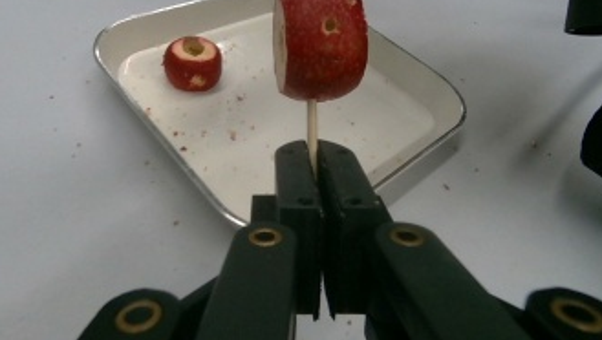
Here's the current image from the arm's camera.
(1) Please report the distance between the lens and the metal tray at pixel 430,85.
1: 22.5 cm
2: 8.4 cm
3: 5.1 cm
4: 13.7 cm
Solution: 1: 22.5 cm
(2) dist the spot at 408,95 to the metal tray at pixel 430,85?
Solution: 1.3 cm
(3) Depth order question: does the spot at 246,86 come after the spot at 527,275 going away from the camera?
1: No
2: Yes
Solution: 2: Yes
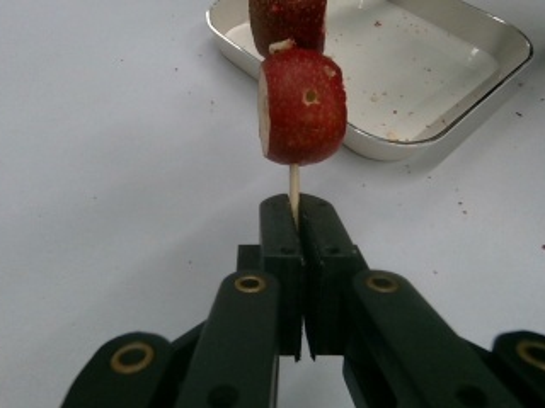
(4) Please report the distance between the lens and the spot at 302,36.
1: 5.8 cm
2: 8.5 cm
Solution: 2: 8.5 cm
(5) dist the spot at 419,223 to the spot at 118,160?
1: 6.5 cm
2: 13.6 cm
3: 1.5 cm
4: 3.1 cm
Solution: 2: 13.6 cm
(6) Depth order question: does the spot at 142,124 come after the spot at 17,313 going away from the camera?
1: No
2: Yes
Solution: 2: Yes
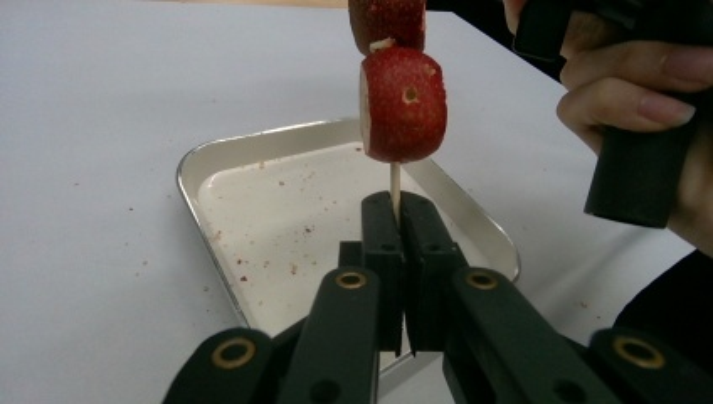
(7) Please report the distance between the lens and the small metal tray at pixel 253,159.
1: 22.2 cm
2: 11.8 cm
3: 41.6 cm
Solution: 1: 22.2 cm
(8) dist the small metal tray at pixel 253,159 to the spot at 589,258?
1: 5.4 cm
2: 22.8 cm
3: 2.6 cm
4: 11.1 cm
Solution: 2: 22.8 cm
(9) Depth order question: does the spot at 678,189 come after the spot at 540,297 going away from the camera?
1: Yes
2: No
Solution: 2: No
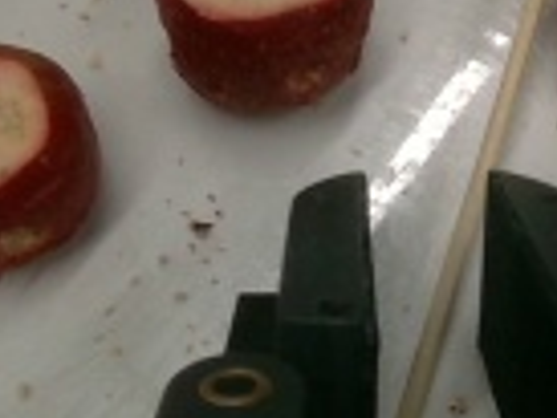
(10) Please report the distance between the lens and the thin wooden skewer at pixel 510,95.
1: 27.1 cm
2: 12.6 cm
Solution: 2: 12.6 cm
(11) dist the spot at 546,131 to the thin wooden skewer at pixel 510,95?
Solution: 0.8 cm
